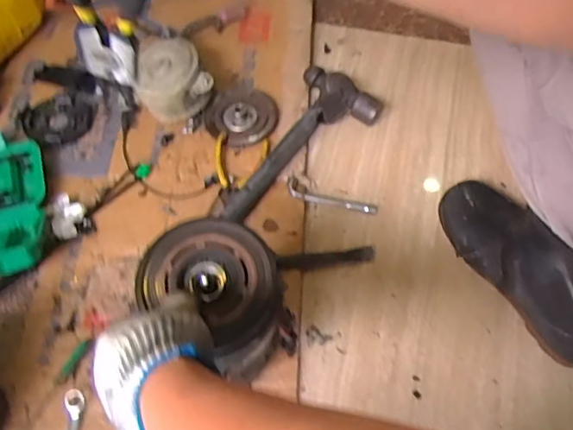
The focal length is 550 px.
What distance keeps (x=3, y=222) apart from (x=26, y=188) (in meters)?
0.067

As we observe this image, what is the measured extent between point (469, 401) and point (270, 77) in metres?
0.514

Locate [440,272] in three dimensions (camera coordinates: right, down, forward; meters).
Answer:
(0.188, 0.070, 0.672)

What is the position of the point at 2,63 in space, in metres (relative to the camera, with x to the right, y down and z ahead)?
(-0.418, -0.223, 0.807)

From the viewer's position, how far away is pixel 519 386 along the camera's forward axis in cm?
59.9

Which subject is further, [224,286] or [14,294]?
[14,294]

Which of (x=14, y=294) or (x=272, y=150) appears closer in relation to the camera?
(x=14, y=294)

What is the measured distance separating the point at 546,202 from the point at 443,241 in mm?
213

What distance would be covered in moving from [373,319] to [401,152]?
25.4 cm

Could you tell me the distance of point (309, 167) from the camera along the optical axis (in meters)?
0.750

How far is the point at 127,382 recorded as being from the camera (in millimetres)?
311

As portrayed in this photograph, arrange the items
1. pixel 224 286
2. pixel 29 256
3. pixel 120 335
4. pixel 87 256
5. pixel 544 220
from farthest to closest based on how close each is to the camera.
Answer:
pixel 87 256, pixel 29 256, pixel 544 220, pixel 224 286, pixel 120 335

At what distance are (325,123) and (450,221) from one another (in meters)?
0.226

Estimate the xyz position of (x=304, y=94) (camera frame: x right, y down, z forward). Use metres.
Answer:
(0.026, -0.174, 0.792)

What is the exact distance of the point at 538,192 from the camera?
48.7cm

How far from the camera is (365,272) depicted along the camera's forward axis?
668 millimetres

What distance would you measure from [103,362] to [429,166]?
1.756 feet

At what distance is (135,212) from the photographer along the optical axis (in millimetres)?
701

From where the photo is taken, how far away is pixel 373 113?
76.5 cm

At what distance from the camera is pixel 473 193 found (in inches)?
26.07

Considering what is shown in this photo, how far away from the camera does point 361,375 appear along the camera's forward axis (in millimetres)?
606

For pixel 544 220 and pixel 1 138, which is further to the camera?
pixel 1 138

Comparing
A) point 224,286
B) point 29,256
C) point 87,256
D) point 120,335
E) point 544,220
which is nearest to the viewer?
point 120,335
